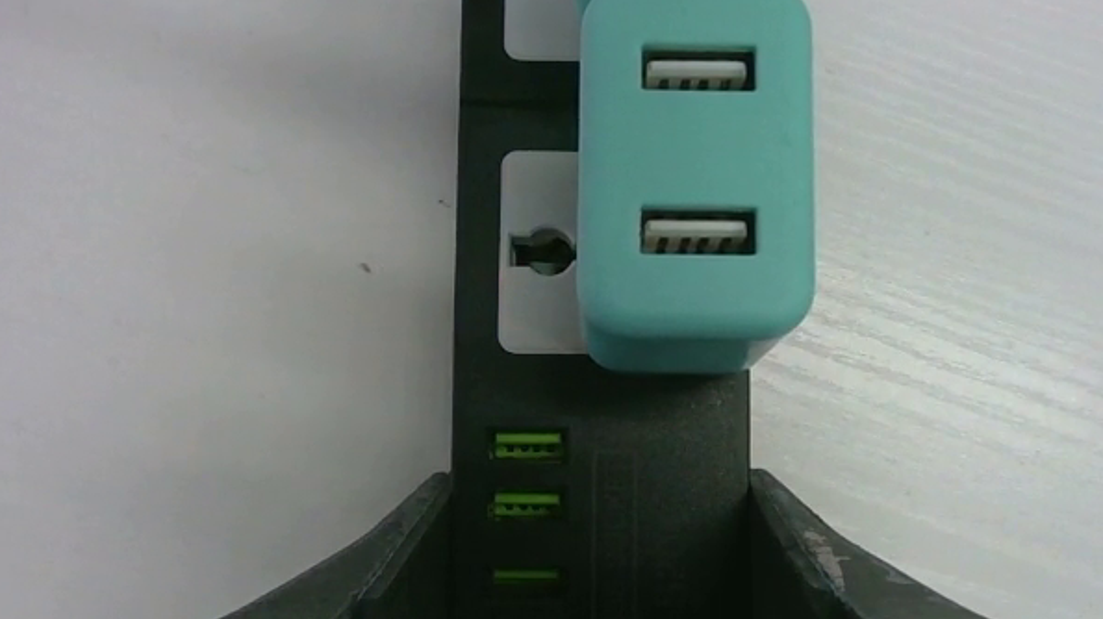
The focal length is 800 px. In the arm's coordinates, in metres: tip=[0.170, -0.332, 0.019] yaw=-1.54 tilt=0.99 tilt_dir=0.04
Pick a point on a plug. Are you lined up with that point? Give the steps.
Plug: at (697, 121)
Going straight down, the gripper lands at: (604, 488)
Error right in the image ≈ 0.012 m
Error up in the image ≈ 0.041 m
Image right, in the arm's axes = (cos(yaw), sin(yaw)) = (cos(-1.54), sin(-1.54)) = (0.031, -1.000)
Image up, in the arm's axes = (-sin(yaw), cos(yaw)) = (1.000, 0.031)
Move = error right * image right + error up * image up = 0.012 * (0.031, -1.000) + 0.041 * (1.000, 0.031) = (0.041, -0.011) m
Target = tip + move = (0.170, -0.332) + (0.041, -0.011) = (0.211, -0.343) m
Length of the move = sqrt(0.041^2 + (-0.011)^2) = 0.042 m
Lined up (within 0.02 m)? 0.042 >= 0.02, so no
